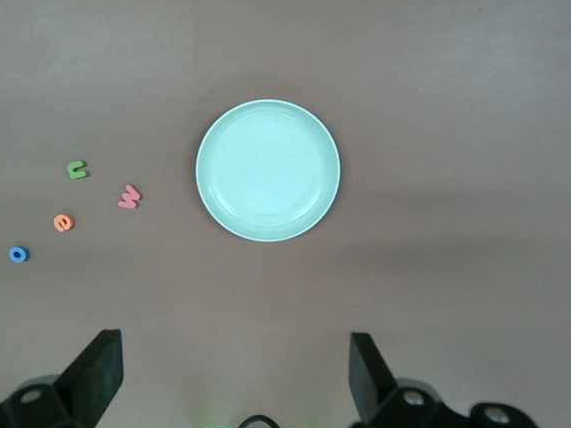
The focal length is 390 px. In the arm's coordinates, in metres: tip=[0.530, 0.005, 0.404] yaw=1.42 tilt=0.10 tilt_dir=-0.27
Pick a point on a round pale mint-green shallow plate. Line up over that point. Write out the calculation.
Round pale mint-green shallow plate: pixel (267, 163)
Where the gripper would land: (258, 181)
Offset right in the picture ≈ 0.014 m
Offset up in the picture ≈ 0.025 m
Picture right, in the arm's axes = (cos(yaw), sin(yaw)) = (cos(1.42), sin(1.42)) = (0.150, 0.989)
Picture up, in the arm's axes = (-sin(yaw), cos(yaw)) = (-0.989, 0.150)
Move = offset right · picture right + offset up · picture up = 0.014 · (0.150, 0.989) + 0.025 · (-0.989, 0.150) = (-0.023, 0.018) m
Target = tip + move = (0.530, 0.005) + (-0.023, 0.018) = (0.507, 0.023) m
Length of the move = √((-0.023)² + 0.018²) = 0.029 m
Lined up before the move (within 0.02 m)? 0.029 ≥ 0.02, so no
